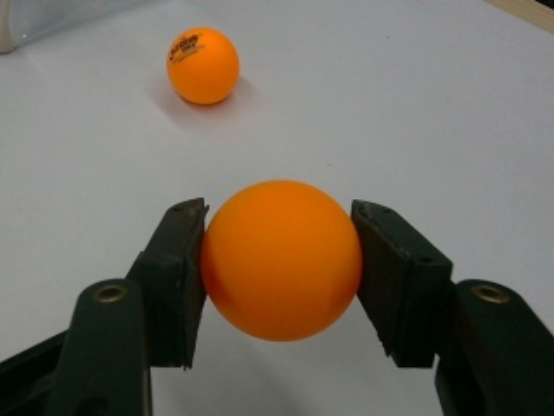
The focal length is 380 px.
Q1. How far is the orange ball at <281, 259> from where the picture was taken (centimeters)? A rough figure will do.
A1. 7 cm

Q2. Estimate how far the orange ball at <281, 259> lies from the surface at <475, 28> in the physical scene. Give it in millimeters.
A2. 312 mm

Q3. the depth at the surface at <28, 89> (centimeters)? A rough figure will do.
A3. 20 cm

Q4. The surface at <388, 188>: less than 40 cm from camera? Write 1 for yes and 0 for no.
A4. 1

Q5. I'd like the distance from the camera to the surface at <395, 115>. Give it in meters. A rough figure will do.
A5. 0.23 m

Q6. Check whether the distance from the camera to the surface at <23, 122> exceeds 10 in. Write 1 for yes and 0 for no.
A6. 0

